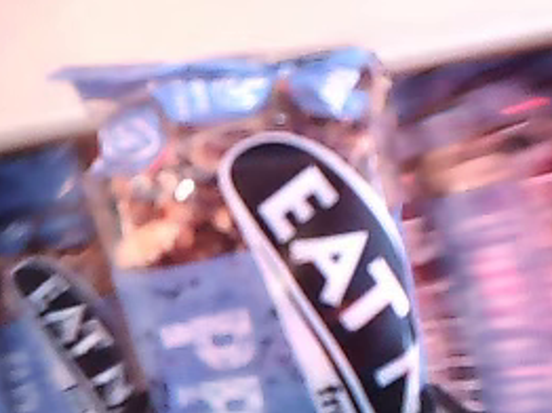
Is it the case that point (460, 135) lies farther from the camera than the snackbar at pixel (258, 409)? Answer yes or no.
yes

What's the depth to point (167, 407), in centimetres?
About 11.6 cm from the camera.

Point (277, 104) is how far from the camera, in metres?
Its depth is about 0.109 m.

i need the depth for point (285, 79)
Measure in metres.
I'd say 0.108 m.

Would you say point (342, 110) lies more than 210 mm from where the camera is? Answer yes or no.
no

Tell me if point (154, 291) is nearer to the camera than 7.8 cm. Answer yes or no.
no

